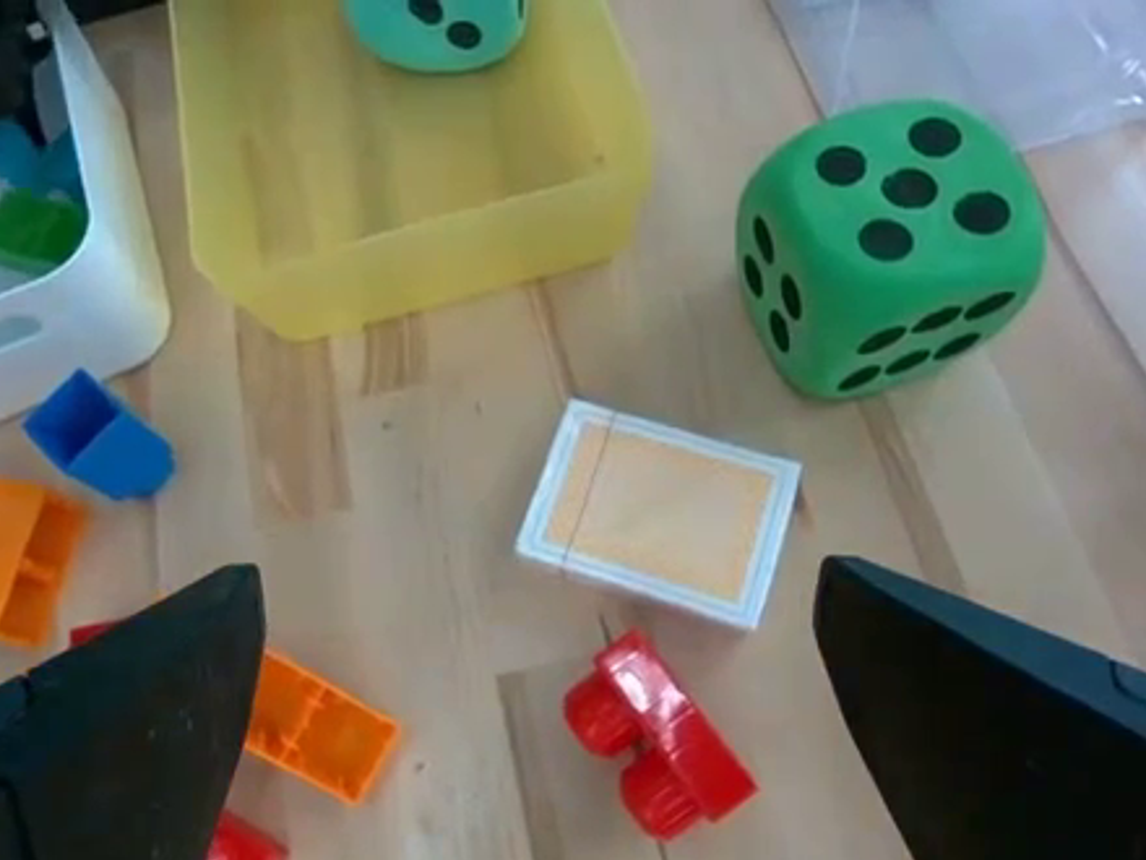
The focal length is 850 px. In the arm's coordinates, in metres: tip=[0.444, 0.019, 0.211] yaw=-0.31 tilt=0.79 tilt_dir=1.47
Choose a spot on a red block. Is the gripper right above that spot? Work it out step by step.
Red block: pixel (655, 736)
Spot straight below the gripper: (630, 744)
Gap right in the picture ~ 0.009 m
Gap up in the picture ~ 0.001 m
Picture right, in the arm's axes = (cos(yaw), sin(yaw)) = (cos(-0.31), sin(-0.31)) = (0.952, -0.305)
Picture up, in the arm's axes = (-sin(yaw), cos(yaw)) = (0.305, 0.952)
Move = gap right * picture right + gap up * picture up = 0.009 * (0.952, -0.305) + 0.001 * (0.305, 0.952) = (0.009, -0.002) m
New position = tip + move = (0.444, 0.019) + (0.009, -0.002) = (0.453, 0.017) m
Distance to move = sqrt(0.009**2 + (-0.002)**2) = 0.009 m
Lined up (within 0.02 m)? 0.009 < 0.02, so yes
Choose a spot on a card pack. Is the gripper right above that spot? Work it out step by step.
Card pack: pixel (657, 512)
Spot straight below the gripper: (630, 744)
Gap right in the picture ~ 0.016 m
Gap up in the picture ~ 0.082 m
Picture right, in the arm's axes = (cos(yaw), sin(yaw)) = (cos(-0.31), sin(-0.31)) = (0.952, -0.305)
Picture up, in the arm's axes = (-sin(yaw), cos(yaw)) = (0.305, 0.952)
Move = gap right * picture right + gap up * picture up = 0.016 * (0.952, -0.305) + 0.082 * (0.305, 0.952) = (0.040, 0.073) m
New position = tip + move = (0.444, 0.019) + (0.040, 0.073) = (0.484, 0.092) m
Distance to move = sqrt(0.040**2 + 0.073**2) = 0.083 m
Lined up (within 0.02 m)? 0.083 >= 0.02, so no
